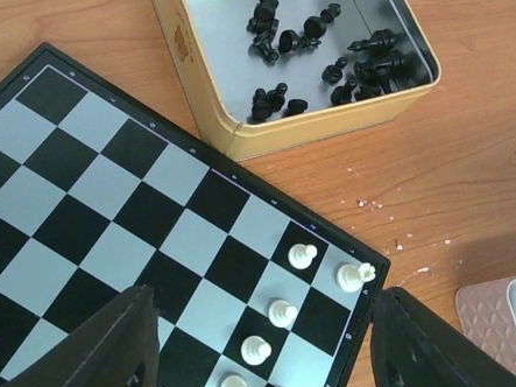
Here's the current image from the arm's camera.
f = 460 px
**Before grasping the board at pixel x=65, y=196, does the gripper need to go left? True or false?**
True.

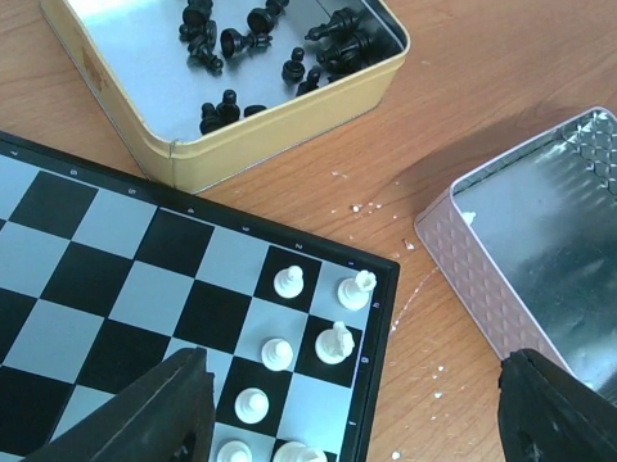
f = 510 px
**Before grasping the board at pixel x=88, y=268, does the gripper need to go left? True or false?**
True.

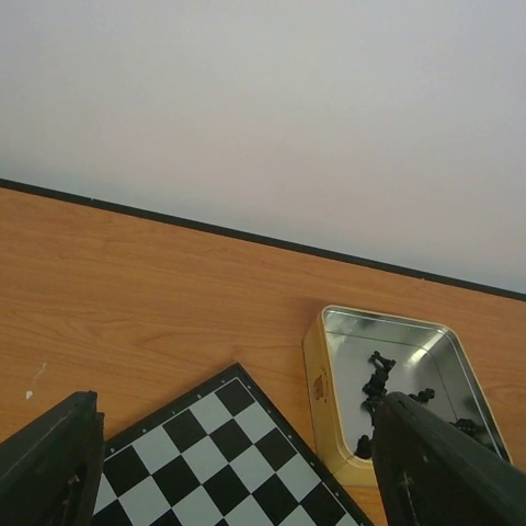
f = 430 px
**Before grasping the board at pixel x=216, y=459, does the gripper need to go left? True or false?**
True.

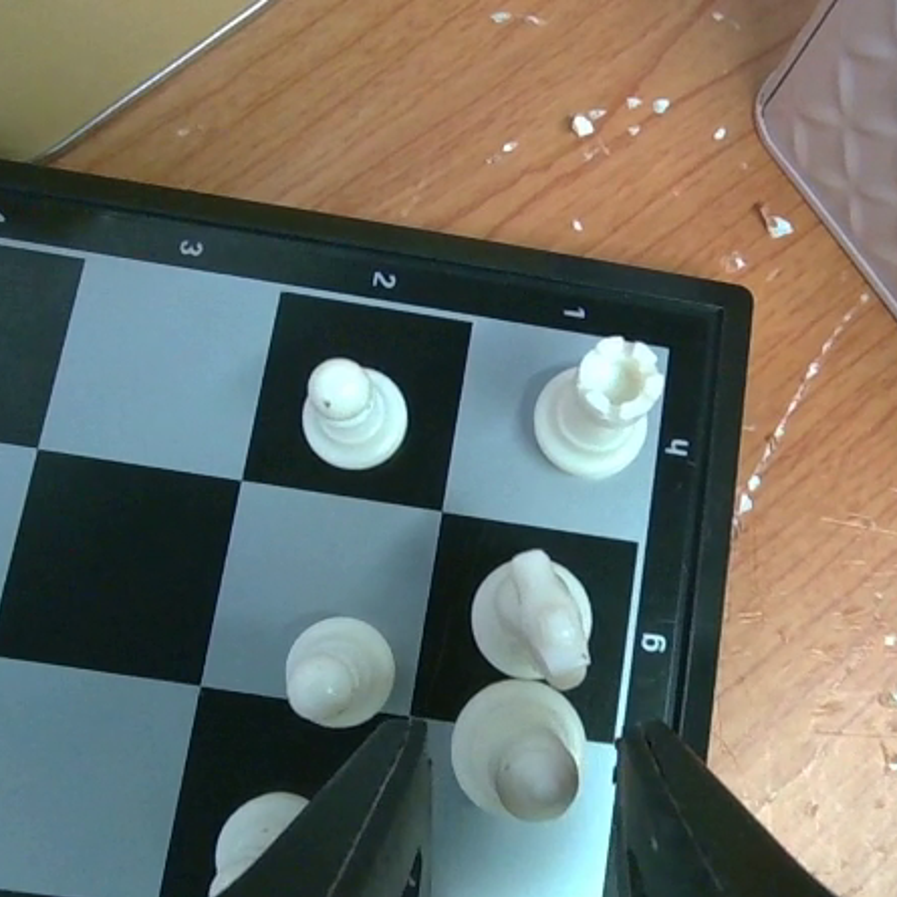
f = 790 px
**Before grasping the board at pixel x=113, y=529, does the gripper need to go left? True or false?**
True.

